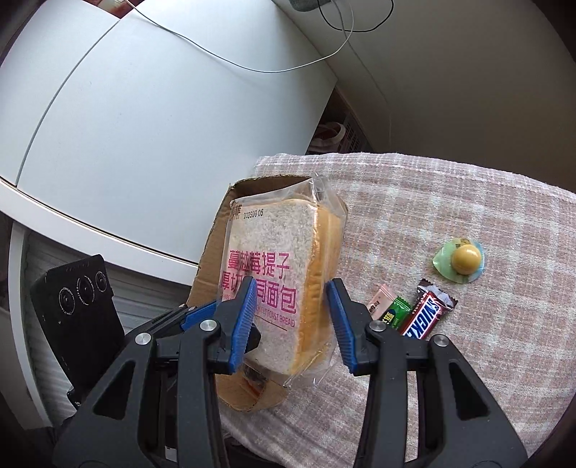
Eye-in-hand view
### Give me the direct distance from point (408, 278) to point (410, 342). (Unit: millimetres)
Close to 136 millimeters.

### Give me the direct distance from point (469, 257) to point (151, 223). (Unit: millimetres)
Close to 409 millimeters.

### Give me the direct distance from point (341, 310) to point (457, 241). (Unit: millimetres)
Close to 156 millimeters.

### How far does point (457, 241) lie from the point of view of this shot, in millimetres?
That's 162 millimeters.

